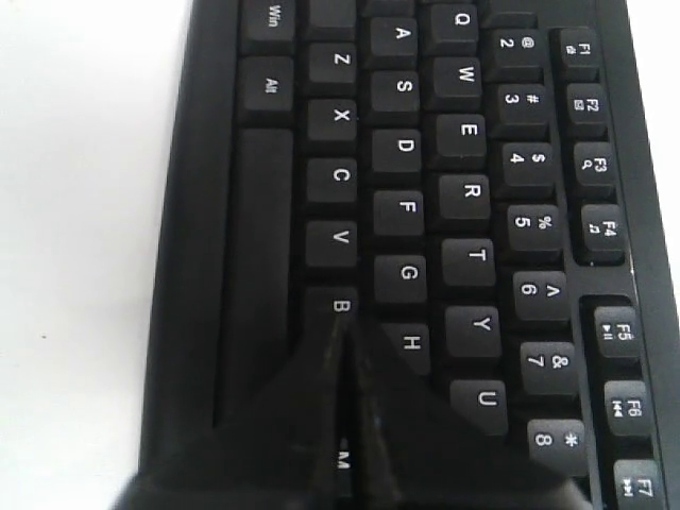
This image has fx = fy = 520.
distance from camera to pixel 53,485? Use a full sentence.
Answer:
The camera sees pixel 53,485 at a depth of 148 millimeters.
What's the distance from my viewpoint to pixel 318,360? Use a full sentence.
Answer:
The distance between the lens and pixel 318,360 is 92 millimeters.
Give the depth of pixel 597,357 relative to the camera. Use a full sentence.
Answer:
From the lens, pixel 597,357 is about 140 millimeters away.
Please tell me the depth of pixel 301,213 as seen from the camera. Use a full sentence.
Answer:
The depth of pixel 301,213 is 151 millimeters.
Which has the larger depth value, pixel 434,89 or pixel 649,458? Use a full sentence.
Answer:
Between pixel 434,89 and pixel 649,458, the greater distance from the camera belongs to pixel 434,89.
